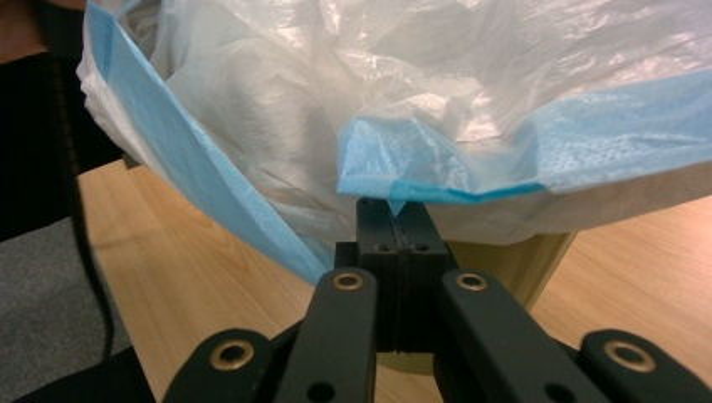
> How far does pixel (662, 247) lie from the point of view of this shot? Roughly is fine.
Its depth is about 0.31 meters.
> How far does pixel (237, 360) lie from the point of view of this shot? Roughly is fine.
Its depth is about 0.05 meters.
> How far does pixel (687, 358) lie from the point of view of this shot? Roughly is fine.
Its depth is about 0.24 meters.
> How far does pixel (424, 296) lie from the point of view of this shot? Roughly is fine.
Its depth is about 0.08 meters.
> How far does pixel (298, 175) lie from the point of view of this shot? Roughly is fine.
Its depth is about 0.13 meters.
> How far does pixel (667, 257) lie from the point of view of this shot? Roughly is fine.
Its depth is about 0.30 meters.
